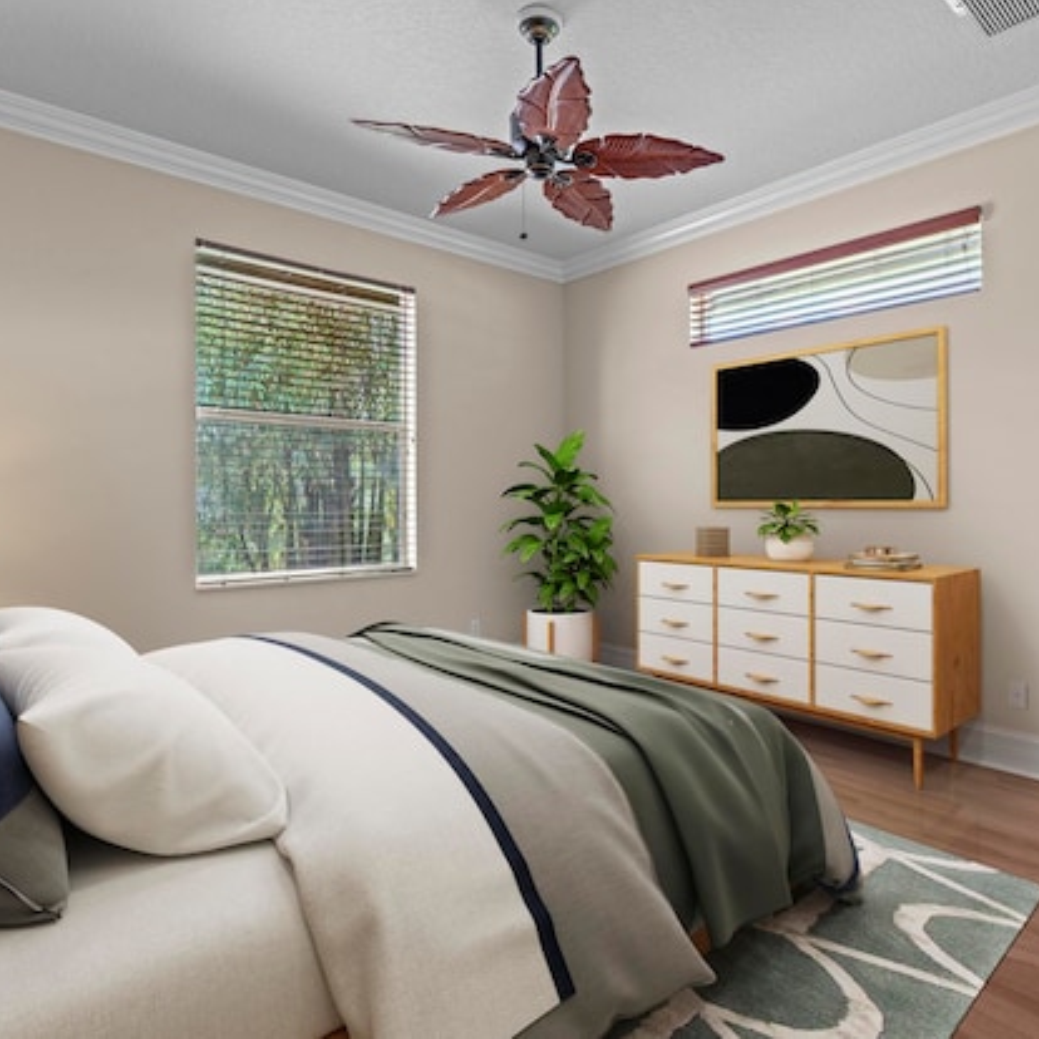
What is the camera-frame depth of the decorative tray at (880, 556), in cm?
311.3
